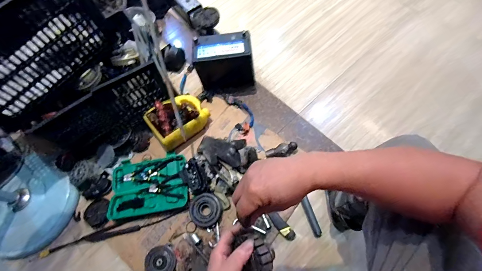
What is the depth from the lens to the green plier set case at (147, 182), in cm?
93.0
